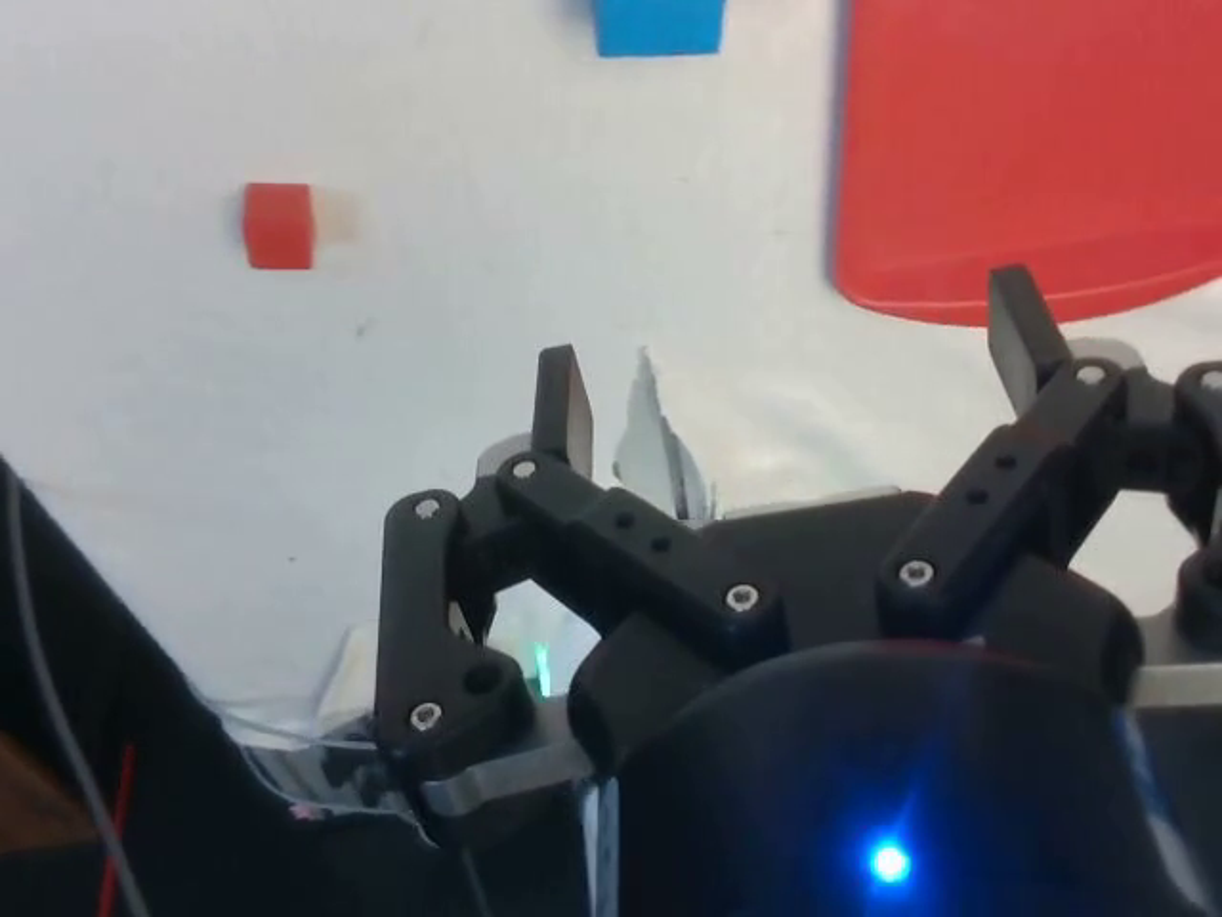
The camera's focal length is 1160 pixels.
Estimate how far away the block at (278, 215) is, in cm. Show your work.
Physical size ~ 3.9 cm
Endpoints: (278, 184), (278, 268)
Size in pixels = 268 - 184 = 84 px
Depth = focal length * physical size / size in pixels = 1160 * 3.9 / 84 = 53.9 cm
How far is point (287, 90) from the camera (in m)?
0.519
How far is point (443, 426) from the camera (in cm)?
69.5
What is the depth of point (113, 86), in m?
0.509
